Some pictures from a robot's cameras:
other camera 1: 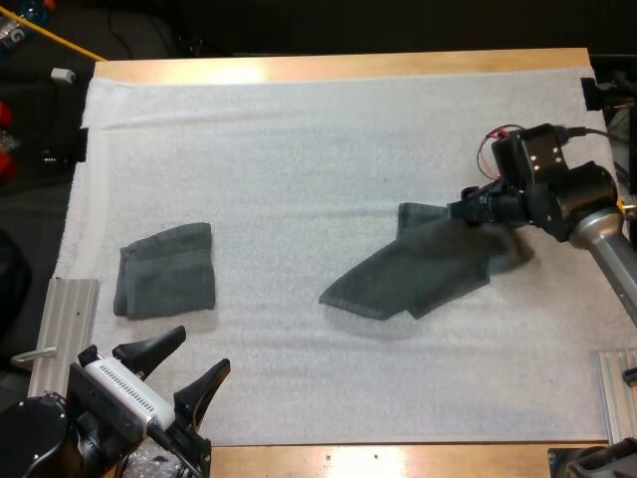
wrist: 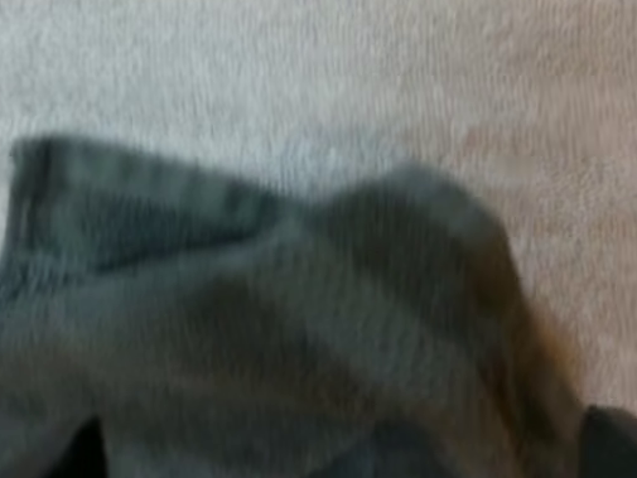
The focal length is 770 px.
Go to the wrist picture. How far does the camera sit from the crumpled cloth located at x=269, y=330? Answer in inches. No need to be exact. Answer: 7in
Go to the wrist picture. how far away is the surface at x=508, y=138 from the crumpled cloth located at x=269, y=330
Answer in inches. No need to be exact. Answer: 5in
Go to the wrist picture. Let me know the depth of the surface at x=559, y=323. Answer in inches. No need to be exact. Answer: 10in
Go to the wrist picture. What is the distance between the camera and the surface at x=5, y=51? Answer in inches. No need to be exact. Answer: 10in
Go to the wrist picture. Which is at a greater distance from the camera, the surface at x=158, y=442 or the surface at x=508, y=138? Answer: The surface at x=508, y=138
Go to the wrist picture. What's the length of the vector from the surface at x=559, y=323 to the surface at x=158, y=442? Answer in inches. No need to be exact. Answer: 6in
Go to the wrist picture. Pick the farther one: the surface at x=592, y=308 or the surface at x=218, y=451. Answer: The surface at x=592, y=308
